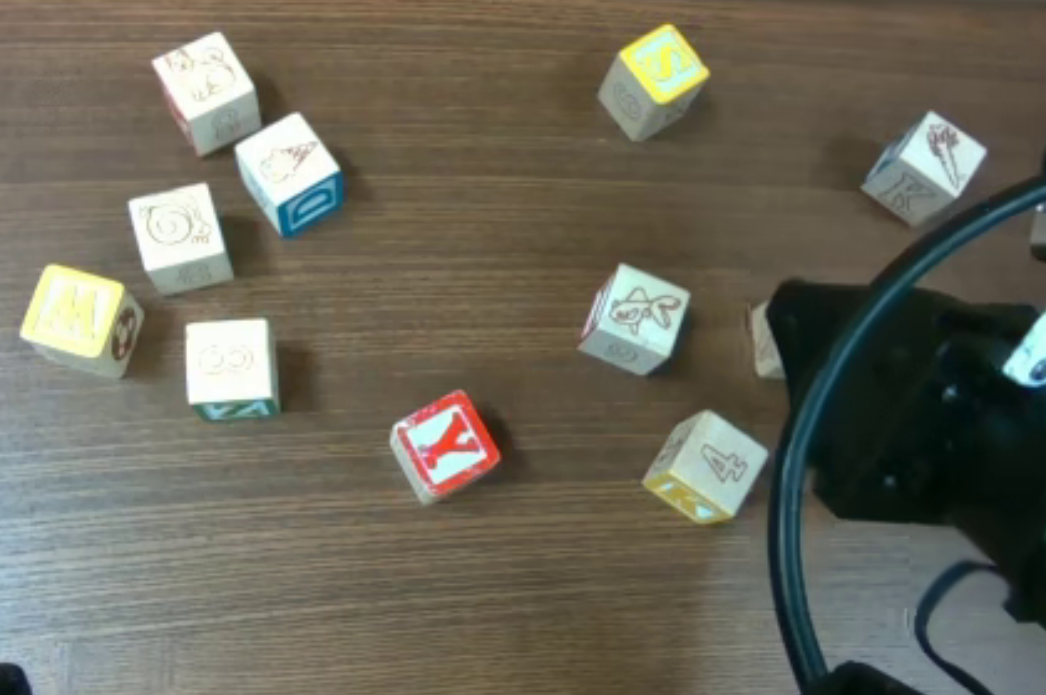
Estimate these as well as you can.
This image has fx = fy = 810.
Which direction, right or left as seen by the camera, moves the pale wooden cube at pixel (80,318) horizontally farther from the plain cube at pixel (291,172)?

left

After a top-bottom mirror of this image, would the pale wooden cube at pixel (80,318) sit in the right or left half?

left

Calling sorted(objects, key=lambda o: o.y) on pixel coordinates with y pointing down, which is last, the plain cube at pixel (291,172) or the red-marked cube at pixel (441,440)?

the red-marked cube

